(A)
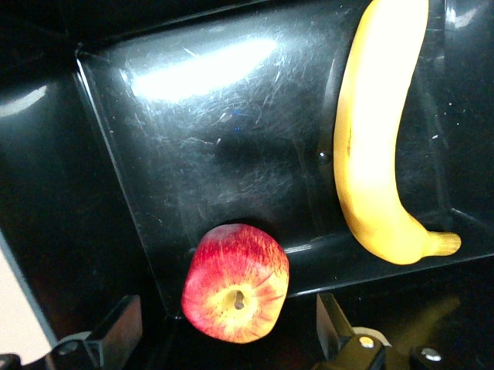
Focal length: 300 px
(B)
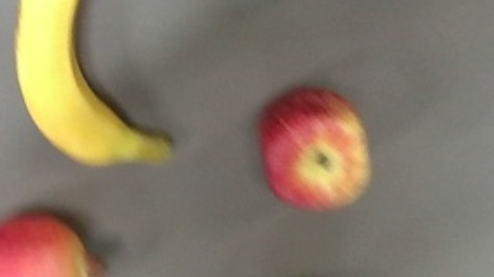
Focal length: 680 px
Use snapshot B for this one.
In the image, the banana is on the left.
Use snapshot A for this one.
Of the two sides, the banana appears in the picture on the right.
